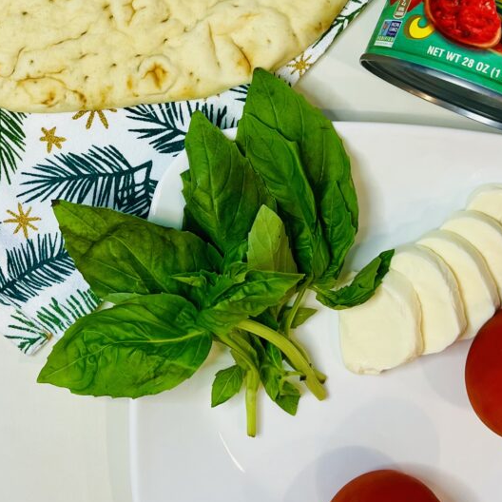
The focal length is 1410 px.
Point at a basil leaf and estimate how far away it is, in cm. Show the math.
Location: (312, 155)
Endpoints: (260, 69), (345, 252)
Apparent span = sqrt((345 - 260)**2 + (252 - 69)**2) = 202 px
Physical span ~ 8.8 cm
Depth = focal length * physical span / apparent span = 1410 * 8.8 / 202 = 61.4 cm
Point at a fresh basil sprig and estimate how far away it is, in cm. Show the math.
Location: (220, 262)
Endpoints: (91, 394), (339, 139)
Apparent span = sqrt((339 - 91)**2 + (394 - 139)**2) = 356 px
Physical span ~ 15.1 cm
Depth = focal length * physical span / apparent span = 1410 * 15.1 / 356 = 59.8 cm
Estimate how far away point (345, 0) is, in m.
0.649
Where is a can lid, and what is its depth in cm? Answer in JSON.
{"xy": [473, 101], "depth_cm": 64.3}
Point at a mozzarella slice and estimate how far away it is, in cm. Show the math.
Location: (466, 278)
Endpoints: (444, 231), (488, 320)
Apparent span = sqrt((488 - 444)**2 + (320 - 231)**2) = 99 px
Physical span ~ 4.4 cm
Depth = focal length * physical span / apparent span = 1410 * 4.4 / 99 = 62.7 cm
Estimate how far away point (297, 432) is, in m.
0.638
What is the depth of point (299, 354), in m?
0.624
